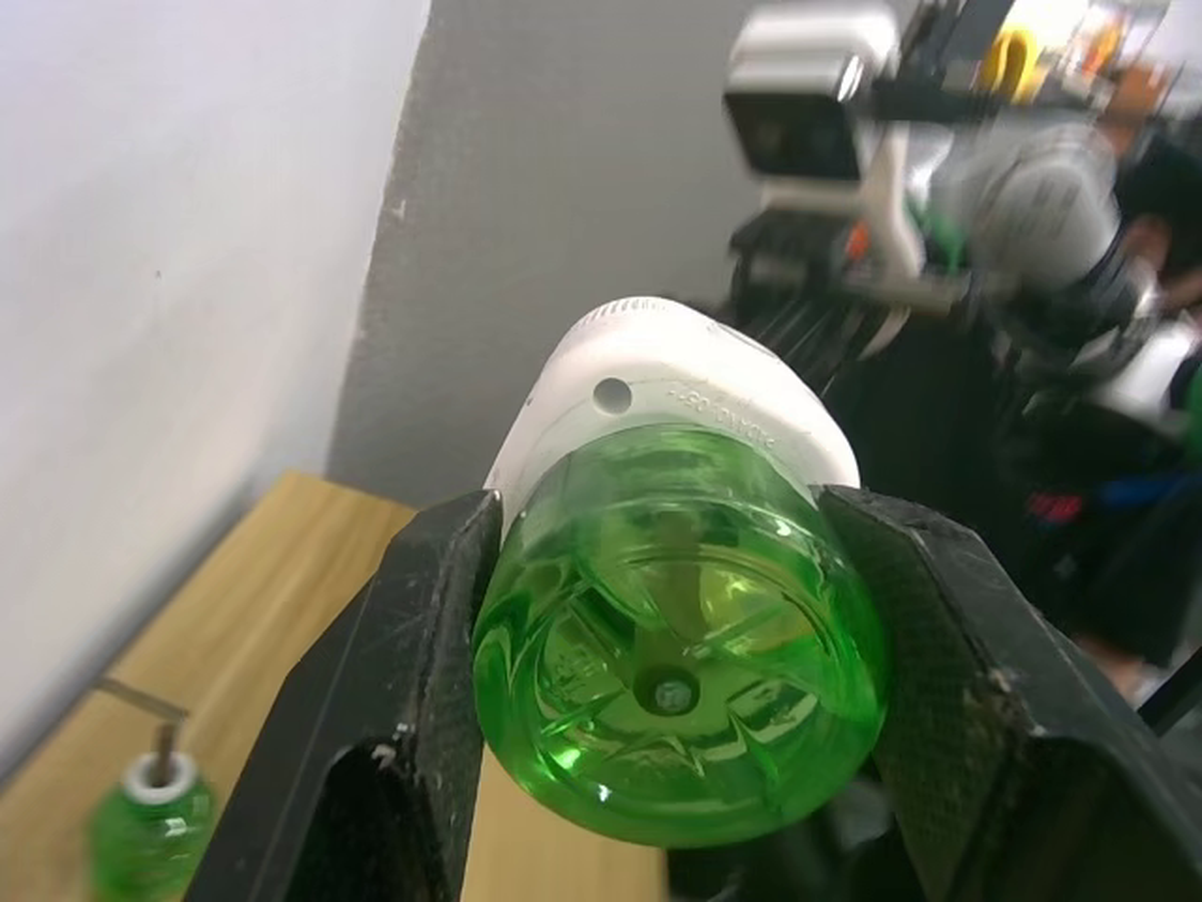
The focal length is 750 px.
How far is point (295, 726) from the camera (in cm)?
6.0
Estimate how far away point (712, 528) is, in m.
0.075
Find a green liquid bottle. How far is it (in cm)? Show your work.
Position in the image: (678, 637)
Edge pixels: (495, 749), (835, 545)
Span in the image = √((835 - 495)² + (749 - 545)²) = 397 px
Real span ≈ 4.3 cm
Distance = focal length × real span / span in the image = 750 × 4.3 / 397 = 8.1 cm
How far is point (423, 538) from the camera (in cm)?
8.1
